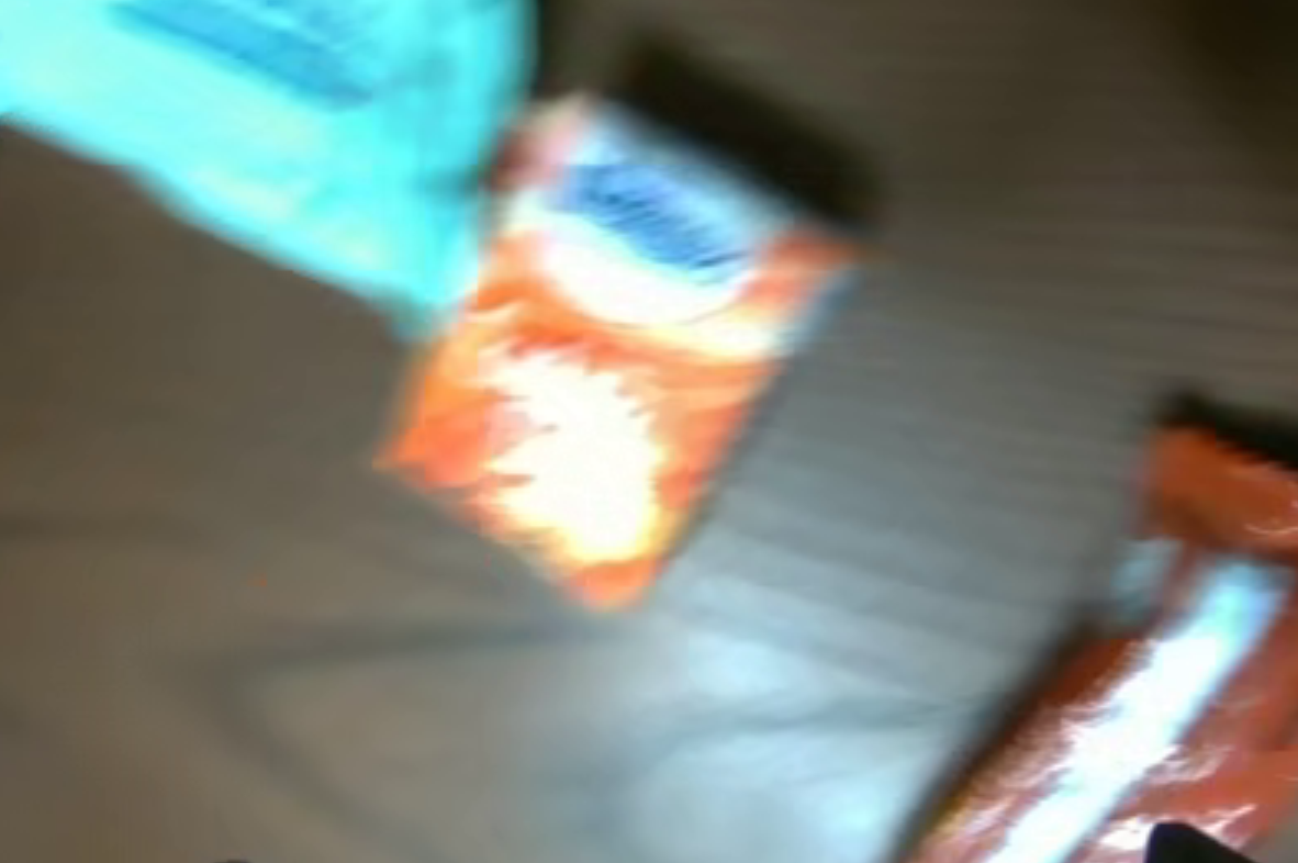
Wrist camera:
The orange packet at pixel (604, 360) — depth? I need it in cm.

17 cm

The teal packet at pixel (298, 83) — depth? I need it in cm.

18 cm

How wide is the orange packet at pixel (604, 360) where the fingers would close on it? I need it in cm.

5 cm

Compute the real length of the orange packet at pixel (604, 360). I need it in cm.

7 cm

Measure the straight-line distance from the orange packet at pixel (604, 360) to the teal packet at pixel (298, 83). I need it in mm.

74 mm

